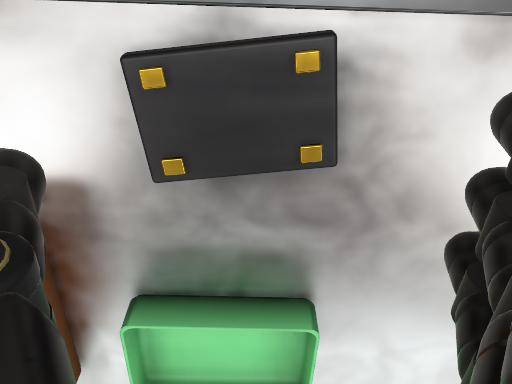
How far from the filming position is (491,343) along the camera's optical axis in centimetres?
9.2

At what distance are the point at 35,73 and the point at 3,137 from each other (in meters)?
0.052

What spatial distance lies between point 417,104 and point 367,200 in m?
0.073

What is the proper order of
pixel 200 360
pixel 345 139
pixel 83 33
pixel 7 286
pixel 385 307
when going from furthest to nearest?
pixel 200 360
pixel 385 307
pixel 345 139
pixel 83 33
pixel 7 286

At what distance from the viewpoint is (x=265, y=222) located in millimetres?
300

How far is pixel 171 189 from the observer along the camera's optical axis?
286mm

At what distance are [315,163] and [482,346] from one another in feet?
0.574

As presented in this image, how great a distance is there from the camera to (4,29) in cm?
23.1

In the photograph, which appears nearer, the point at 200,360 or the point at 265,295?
the point at 265,295

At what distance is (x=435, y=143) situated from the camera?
26.8cm

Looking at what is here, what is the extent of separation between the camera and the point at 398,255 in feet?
1.038

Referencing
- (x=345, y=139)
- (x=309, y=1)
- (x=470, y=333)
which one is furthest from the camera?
(x=345, y=139)

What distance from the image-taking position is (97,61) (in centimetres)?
24.1

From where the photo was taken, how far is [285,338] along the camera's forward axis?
361 millimetres

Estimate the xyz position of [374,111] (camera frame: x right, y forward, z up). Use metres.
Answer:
(0.073, 0.257, 0.050)

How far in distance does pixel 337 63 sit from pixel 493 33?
8.7 cm

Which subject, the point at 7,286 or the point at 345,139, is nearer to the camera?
the point at 7,286

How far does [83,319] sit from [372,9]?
321mm

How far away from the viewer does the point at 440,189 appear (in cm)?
28.6

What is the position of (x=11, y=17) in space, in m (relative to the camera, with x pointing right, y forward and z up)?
(-0.134, 0.228, 0.096)

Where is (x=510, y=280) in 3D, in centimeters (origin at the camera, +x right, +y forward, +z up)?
(6.3, 10.3, -2.2)

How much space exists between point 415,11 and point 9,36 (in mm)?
214

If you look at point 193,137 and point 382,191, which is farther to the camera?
point 382,191
